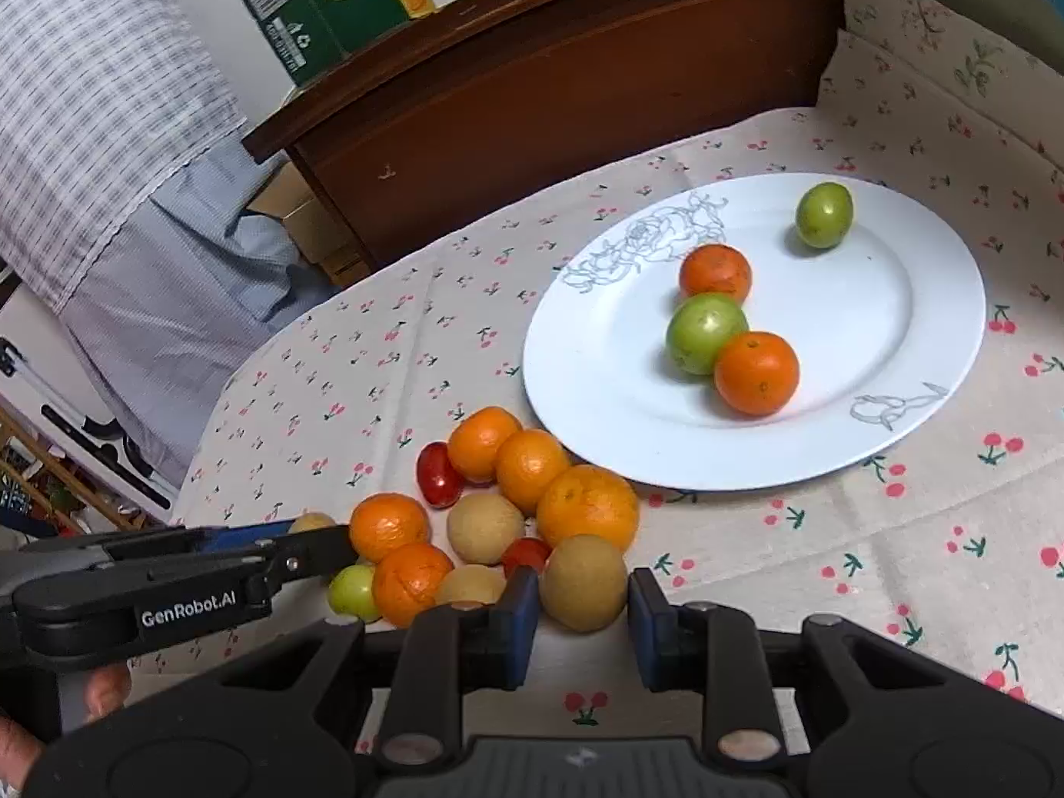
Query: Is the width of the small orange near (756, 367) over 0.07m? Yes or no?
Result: No
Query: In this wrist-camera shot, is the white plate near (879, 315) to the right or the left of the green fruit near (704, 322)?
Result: Right
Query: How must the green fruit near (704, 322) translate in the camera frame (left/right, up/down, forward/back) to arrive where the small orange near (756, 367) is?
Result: Right: 0.013m / down: 0.020m / back: 0.020m
